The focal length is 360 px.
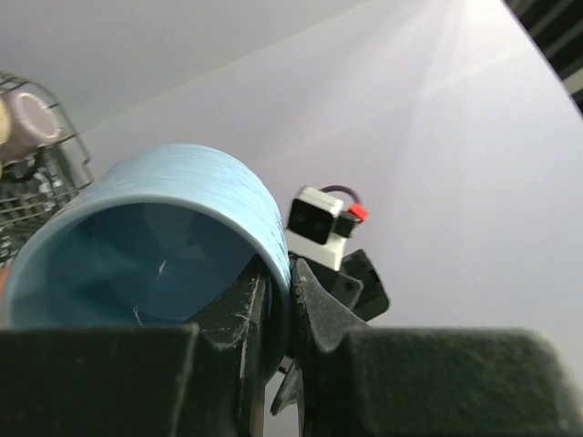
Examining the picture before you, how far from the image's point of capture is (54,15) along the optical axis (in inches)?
20.42

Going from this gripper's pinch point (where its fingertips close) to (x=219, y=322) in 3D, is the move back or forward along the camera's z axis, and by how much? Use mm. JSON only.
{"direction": "back", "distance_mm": 68}

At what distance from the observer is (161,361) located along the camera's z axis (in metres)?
0.035

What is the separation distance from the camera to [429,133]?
0.706m

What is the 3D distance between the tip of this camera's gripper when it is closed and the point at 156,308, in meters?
0.070

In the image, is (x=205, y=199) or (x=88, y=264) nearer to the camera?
(x=205, y=199)

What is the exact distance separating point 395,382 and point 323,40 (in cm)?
84.1

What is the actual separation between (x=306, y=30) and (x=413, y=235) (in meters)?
0.493

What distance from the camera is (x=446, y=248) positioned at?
0.680 meters

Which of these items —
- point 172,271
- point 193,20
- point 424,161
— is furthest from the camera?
point 424,161

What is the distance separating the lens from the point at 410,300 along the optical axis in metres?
0.678

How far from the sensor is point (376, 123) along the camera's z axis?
0.721 meters

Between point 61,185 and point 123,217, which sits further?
point 61,185

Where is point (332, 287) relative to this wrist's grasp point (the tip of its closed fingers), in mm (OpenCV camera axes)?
(41, 36, 147)

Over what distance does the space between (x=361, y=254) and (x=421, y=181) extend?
0.377m

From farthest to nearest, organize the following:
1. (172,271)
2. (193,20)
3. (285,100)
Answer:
(285,100), (193,20), (172,271)

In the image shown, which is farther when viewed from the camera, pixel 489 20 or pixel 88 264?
pixel 489 20

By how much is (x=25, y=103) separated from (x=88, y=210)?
20.65 inches

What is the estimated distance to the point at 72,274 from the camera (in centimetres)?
14.0

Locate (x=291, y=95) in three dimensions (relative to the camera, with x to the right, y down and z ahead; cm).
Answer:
(1.3, -26.8, 76.0)

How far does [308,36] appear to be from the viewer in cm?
77.1

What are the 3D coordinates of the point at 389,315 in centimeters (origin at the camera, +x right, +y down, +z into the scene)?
(19.8, 17.9, 67.6)

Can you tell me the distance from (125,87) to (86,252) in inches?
27.12

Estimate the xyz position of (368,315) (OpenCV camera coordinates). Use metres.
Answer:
(0.088, 0.100, 0.378)

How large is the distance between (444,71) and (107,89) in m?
0.680

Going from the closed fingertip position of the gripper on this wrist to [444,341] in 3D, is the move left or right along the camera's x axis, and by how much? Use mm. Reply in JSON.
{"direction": "right", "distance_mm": 17}

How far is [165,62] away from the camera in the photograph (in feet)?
2.320
